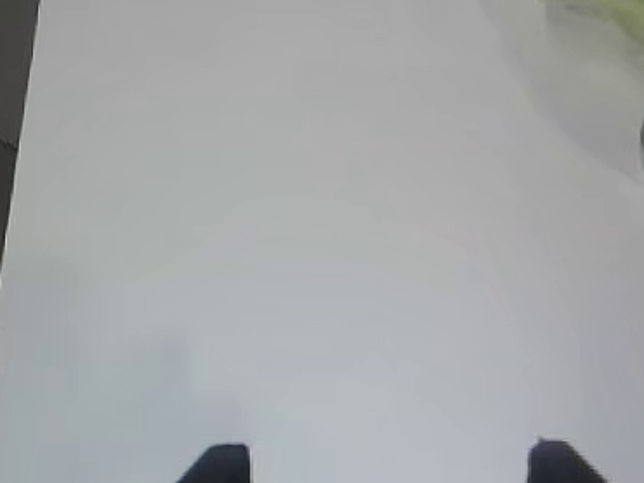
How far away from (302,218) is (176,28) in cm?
18.2

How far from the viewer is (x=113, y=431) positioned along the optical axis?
1.627 feet

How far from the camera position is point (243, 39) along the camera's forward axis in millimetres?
590

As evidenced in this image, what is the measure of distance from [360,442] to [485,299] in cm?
10.4

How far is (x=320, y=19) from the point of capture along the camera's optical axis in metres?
0.580

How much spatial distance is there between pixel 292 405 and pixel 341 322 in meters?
0.055

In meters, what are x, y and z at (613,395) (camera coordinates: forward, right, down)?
(0.431, 0.150, 0.079)

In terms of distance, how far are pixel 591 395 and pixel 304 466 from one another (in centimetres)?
15.7

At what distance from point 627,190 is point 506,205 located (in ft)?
0.222

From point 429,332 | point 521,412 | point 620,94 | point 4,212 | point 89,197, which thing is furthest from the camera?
point 4,212

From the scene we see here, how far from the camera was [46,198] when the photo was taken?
0.577 metres

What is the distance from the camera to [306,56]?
0.571 metres

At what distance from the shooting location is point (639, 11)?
1.698ft

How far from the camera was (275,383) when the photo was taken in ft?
1.583

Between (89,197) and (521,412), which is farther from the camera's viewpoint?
(89,197)

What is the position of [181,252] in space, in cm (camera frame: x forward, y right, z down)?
(53.3, -8.7, 0.7)

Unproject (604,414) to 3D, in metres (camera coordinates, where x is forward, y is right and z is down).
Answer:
(0.428, 0.145, 0.089)

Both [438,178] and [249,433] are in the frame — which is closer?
[249,433]

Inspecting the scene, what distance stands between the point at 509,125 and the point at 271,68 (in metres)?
0.165

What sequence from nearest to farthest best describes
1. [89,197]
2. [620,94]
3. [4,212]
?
[620,94], [89,197], [4,212]

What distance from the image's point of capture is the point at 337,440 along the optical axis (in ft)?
1.508

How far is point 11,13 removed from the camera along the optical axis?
1.268 metres

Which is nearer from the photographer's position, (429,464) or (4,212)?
(429,464)
